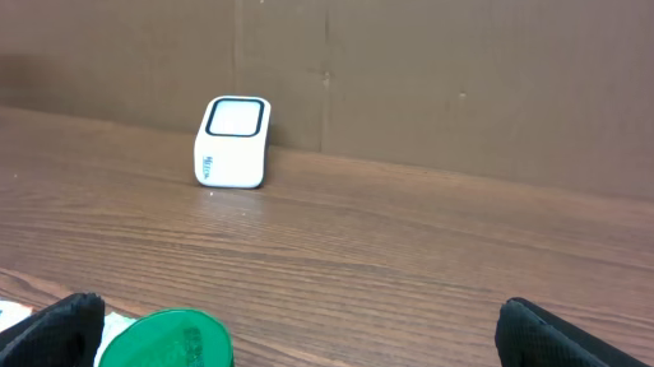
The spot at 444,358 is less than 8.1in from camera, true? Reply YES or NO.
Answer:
NO
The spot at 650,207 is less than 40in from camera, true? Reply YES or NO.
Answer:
YES
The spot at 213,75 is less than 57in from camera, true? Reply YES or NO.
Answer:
YES
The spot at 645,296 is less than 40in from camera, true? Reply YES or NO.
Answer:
YES
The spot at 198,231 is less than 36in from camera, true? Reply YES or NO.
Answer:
YES
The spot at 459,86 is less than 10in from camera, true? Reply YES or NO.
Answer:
NO
